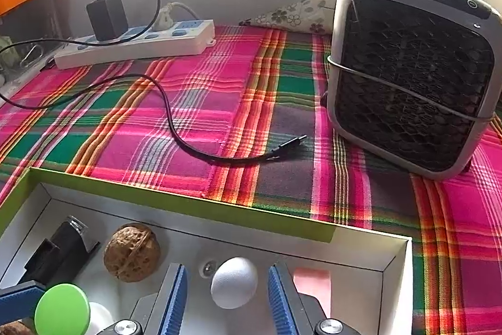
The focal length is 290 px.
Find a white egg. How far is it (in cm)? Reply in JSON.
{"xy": [236, 279], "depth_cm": 12.6}
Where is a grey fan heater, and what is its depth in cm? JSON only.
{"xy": [418, 57], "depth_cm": 12.5}
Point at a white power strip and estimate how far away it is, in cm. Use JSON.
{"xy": [188, 36], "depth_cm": 31.9}
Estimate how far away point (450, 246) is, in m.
0.143
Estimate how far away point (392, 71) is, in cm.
14.2
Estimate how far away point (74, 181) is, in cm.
16.7
